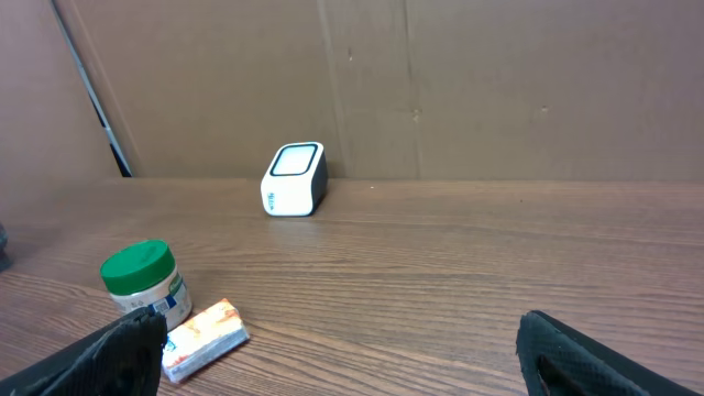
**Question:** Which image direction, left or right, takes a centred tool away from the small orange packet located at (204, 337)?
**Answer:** right

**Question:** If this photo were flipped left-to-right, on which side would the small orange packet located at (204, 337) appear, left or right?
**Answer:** right

